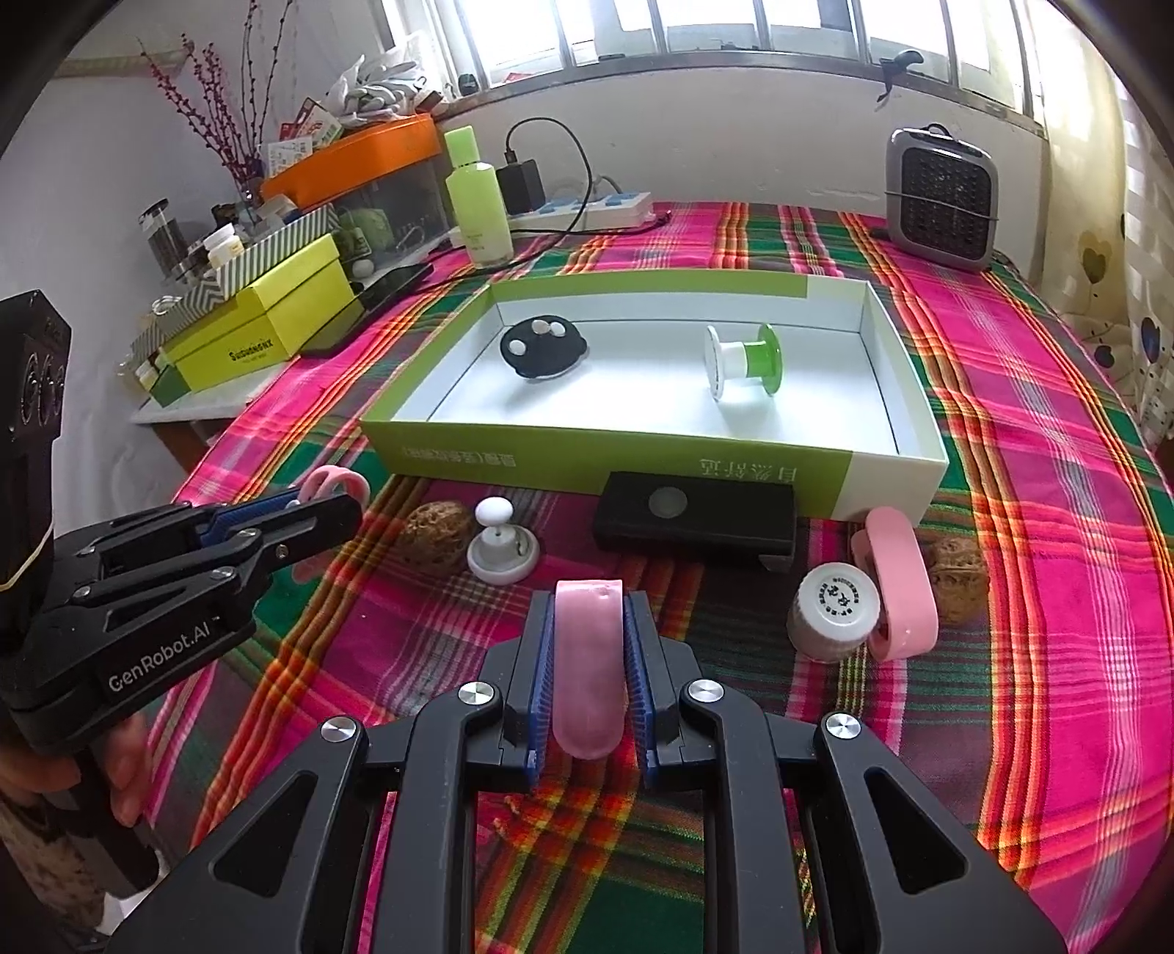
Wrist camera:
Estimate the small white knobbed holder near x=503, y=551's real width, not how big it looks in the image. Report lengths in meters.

0.024

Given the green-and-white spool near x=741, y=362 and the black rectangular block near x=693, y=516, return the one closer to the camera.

black rectangular block

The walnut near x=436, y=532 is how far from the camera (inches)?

6.0

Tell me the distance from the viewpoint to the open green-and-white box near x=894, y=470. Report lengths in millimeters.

121

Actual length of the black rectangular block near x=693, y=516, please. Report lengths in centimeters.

6.5

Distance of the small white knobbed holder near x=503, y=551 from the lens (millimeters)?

151

